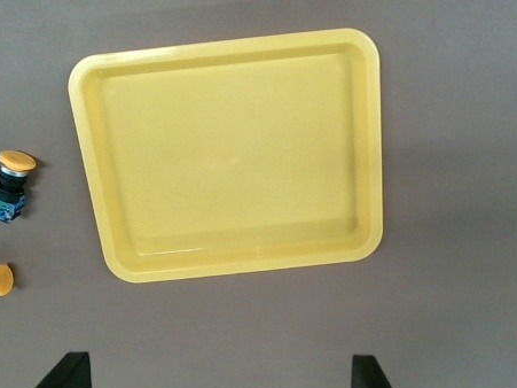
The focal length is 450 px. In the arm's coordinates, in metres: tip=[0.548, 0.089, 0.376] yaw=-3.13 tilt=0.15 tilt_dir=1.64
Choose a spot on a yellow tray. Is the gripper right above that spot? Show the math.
Yellow tray: at (232, 153)
Where the gripper would land: (241, 171)
Error right in the picture ≈ -0.010 m
Error up in the picture ≈ 0.022 m
Picture right, in the arm's axes = (cos(yaw), sin(yaw)) = (cos(-3.13), sin(-3.13)) = (-1.000, -0.012)
Picture up, in the arm's axes = (-sin(yaw), cos(yaw)) = (0.012, -1.000)
Move = error right × picture right + error up × picture up = -0.010 × (-1.000, -0.012) + 0.022 × (0.012, -1.000) = (0.010, -0.022) m
Goal = tip + move = (0.548, 0.089) + (0.010, -0.022) = (0.558, 0.067) m
Distance to move = √(0.010² + (-0.022)²) = 0.024 m
Lined up (within 0.02 m)? 0.024 ≥ 0.02, so no
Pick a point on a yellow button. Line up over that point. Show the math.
Yellow button: at (17, 161)
Where the gripper would land: (241, 171)
Error right in the picture ≈ -0.252 m
Error up in the picture ≈ 0.019 m
Picture right, in the arm's axes = (cos(yaw), sin(yaw)) = (cos(-3.13), sin(-3.13)) = (-1.000, -0.012)
Picture up, in the arm's axes = (-sin(yaw), cos(yaw)) = (0.012, -1.000)
Move = error right × picture right + error up × picture up = -0.252 × (-1.000, -0.012) + 0.019 × (0.012, -1.000) = (0.252, -0.016) m
Goal = tip + move = (0.548, 0.089) + (0.252, -0.016) = (0.800, 0.073) m
Distance to move = √(0.252² + (-0.016)²) = 0.253 m
Lined up already (within 0.02 m)? 0.253 ≥ 0.02, so no
